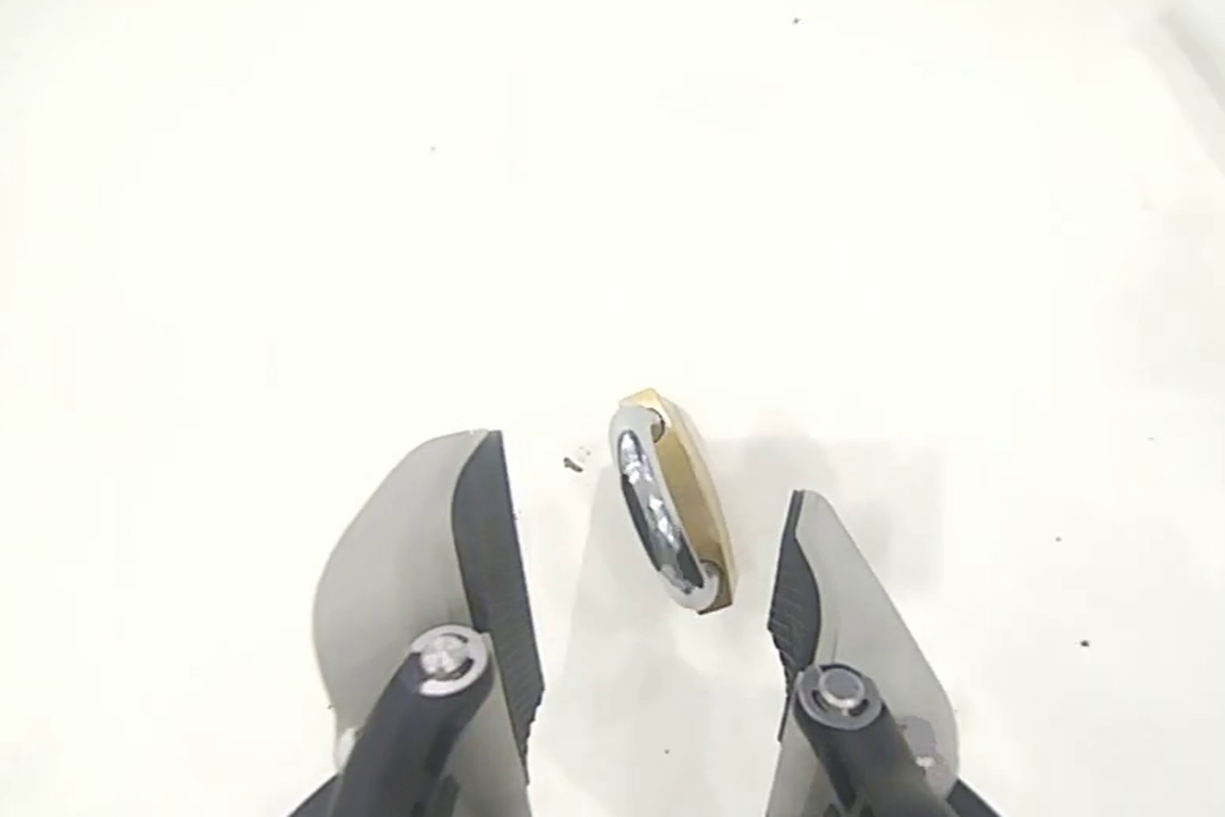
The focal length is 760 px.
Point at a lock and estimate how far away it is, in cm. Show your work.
Location: (699, 504)
Opposite edges: (636, 394), (709, 612)
Size in the image = sqrt((709 - 636)**2 + (612 - 394)**2) = 230 px
Real size ~ 4.6 cm
Depth = focal length * real size / size in the image = 760 * 4.6 / 230 = 15.2 cm
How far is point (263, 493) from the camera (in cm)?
19.5
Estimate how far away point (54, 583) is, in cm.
20.6
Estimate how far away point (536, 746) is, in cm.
19.1
